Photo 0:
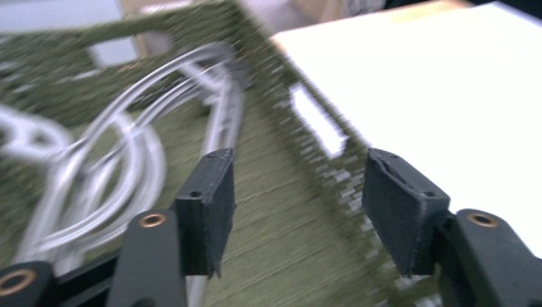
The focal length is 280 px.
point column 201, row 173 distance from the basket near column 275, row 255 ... 17.4 cm
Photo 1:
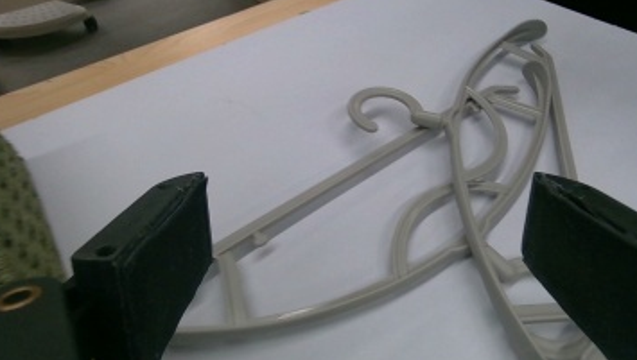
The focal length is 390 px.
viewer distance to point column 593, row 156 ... 32.0 cm
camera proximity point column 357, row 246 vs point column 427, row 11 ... point column 357, row 246
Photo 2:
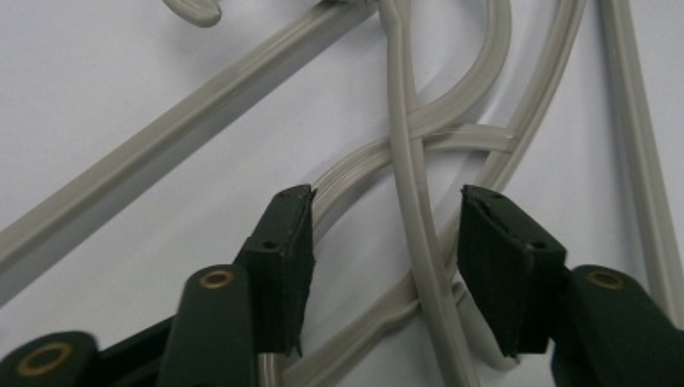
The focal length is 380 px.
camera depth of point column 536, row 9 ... 16.5 cm
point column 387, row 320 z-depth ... 11.5 cm
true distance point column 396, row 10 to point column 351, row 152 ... 6.4 cm
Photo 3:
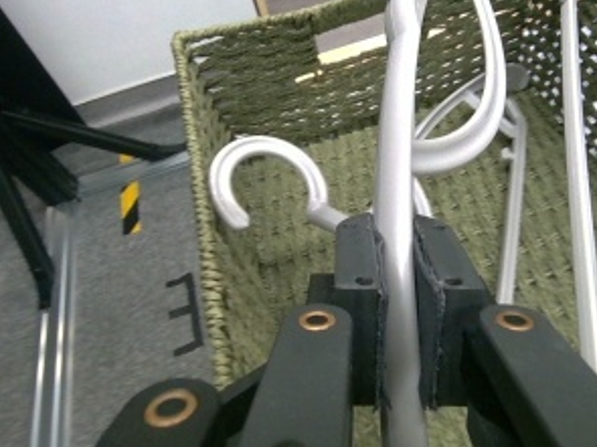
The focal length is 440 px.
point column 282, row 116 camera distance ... 35.1 cm
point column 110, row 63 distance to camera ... 133.2 cm
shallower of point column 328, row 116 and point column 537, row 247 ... point column 537, row 247
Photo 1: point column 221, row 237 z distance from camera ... 27.4 cm
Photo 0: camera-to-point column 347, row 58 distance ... 45.6 cm
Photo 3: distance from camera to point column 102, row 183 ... 136.0 cm
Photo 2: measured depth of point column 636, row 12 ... 16.6 cm
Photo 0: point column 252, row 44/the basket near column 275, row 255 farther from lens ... point column 252, row 44
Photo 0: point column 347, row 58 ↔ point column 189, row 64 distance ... 25.8 cm
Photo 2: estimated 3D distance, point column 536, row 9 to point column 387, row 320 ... 15.0 cm
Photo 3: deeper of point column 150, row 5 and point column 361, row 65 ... point column 150, row 5
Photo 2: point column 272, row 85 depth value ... 14.7 cm
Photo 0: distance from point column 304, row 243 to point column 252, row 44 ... 22.0 cm
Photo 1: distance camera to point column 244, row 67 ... 41.0 cm
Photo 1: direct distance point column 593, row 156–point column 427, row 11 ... 27.4 cm
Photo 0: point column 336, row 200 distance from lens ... 23.4 cm
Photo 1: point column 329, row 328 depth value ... 23.2 cm
